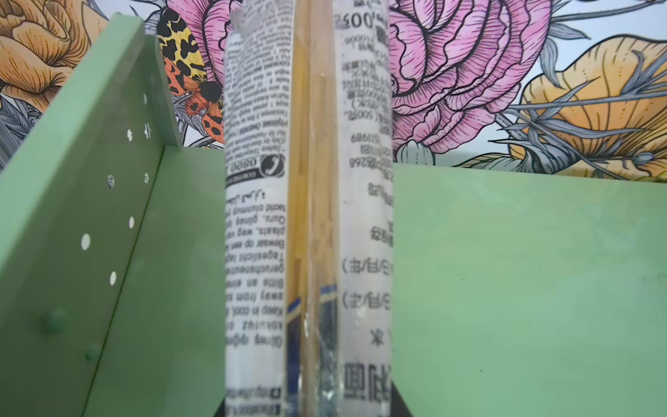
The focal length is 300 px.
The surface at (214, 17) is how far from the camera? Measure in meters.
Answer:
0.286
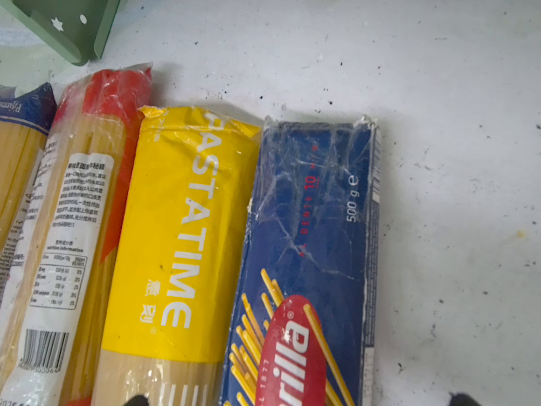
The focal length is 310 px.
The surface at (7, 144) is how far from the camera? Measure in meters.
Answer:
0.253
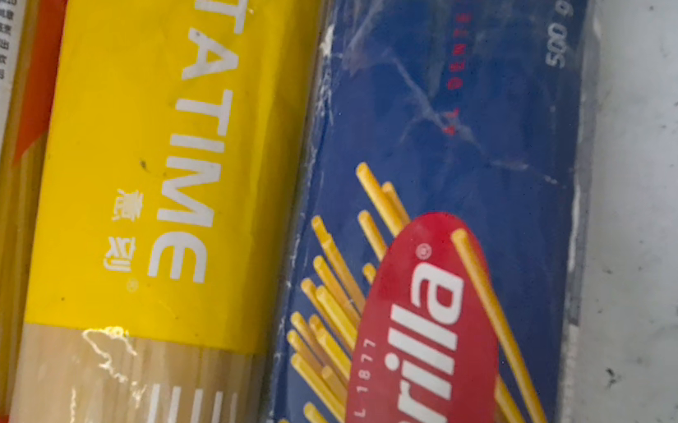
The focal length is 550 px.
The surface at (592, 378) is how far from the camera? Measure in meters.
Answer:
0.156
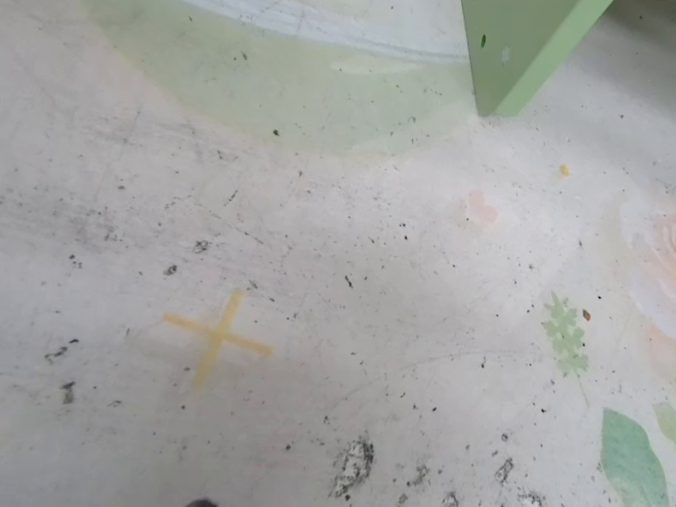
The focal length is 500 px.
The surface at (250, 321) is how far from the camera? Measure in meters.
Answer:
0.184
